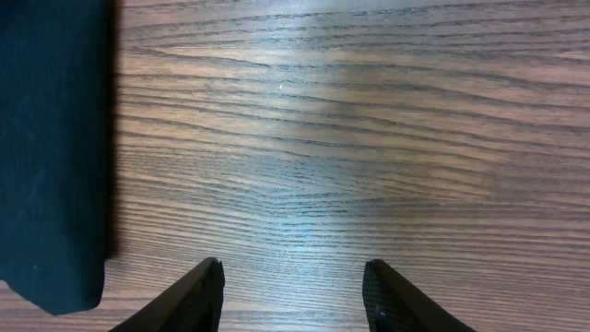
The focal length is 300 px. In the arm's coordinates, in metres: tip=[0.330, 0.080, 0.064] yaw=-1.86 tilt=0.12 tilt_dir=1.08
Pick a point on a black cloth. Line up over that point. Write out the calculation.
Black cloth: pixel (53, 30)
Spot straight below the gripper: (308, 176)
Gap right in the picture: about -0.115 m
Gap up in the picture: about 0.072 m
Picture right, in the arm's axes = (cos(yaw), sin(yaw)) = (cos(-1.86), sin(-1.86)) = (-0.285, -0.958)
Picture up, in the arm's axes = (-sin(yaw), cos(yaw)) = (0.958, -0.285)
Move = gap right * picture right + gap up * picture up = -0.115 * (-0.285, -0.958) + 0.072 * (0.958, -0.285) = (0.102, 0.090) m
Goal = tip + move = (0.330, 0.080) + (0.102, 0.090) = (0.432, 0.170) m
Length of the move = sqrt(0.102^2 + 0.090^2) = 0.136 m
Already lined up (within 0.02 m)? 0.136 >= 0.02, so no
